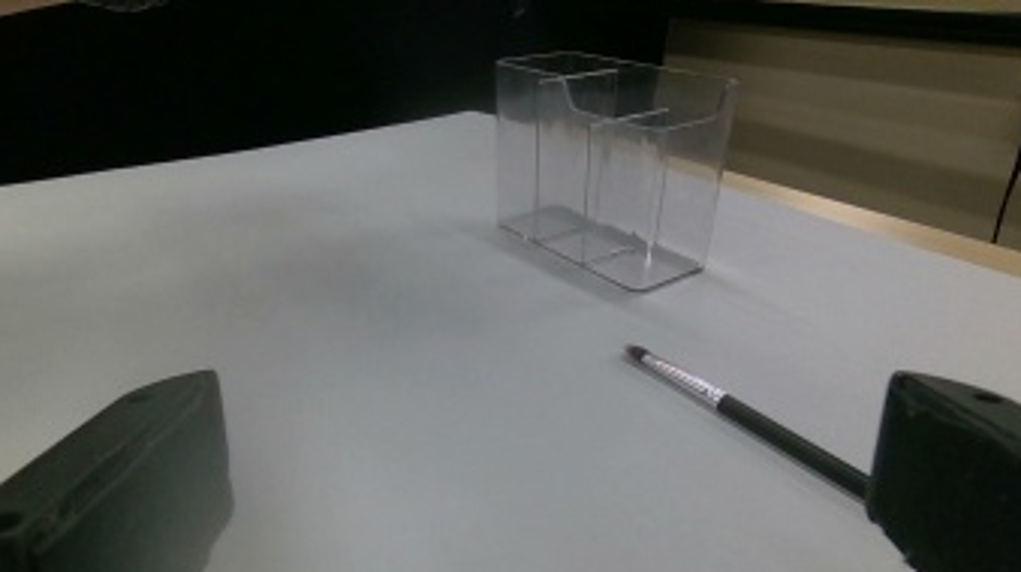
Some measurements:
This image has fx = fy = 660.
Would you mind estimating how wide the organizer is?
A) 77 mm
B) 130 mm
B) 130 mm

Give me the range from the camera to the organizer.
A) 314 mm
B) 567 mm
A) 314 mm

